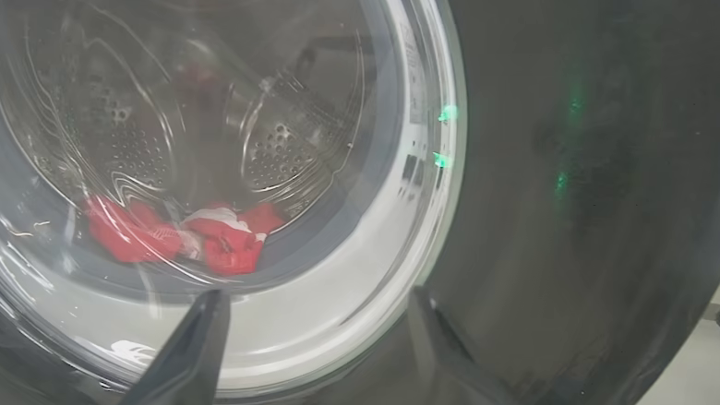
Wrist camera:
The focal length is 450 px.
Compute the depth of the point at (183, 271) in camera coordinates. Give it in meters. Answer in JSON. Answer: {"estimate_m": 0.373}
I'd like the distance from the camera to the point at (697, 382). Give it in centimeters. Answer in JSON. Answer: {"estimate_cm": 122.6}
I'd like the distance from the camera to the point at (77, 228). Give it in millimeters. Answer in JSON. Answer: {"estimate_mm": 346}
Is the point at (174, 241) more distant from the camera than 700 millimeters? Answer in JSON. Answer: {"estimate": false}
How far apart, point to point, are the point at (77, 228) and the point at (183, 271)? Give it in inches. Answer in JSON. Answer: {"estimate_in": 3.6}
